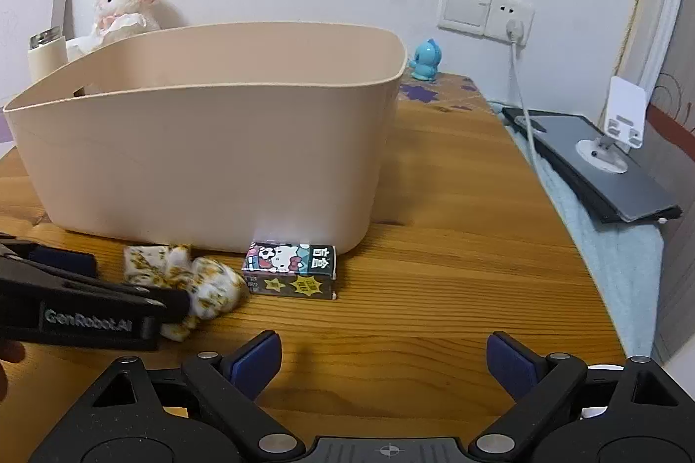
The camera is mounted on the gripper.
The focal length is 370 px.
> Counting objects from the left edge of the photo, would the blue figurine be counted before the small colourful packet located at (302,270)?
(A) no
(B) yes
(A) no
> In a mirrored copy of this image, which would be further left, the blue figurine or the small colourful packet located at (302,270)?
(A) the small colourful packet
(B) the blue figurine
(B) the blue figurine
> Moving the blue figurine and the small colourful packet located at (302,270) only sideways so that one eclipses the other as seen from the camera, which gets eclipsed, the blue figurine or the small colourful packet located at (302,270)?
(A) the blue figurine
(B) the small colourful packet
(A) the blue figurine
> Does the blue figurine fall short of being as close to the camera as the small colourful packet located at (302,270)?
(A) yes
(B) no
(A) yes
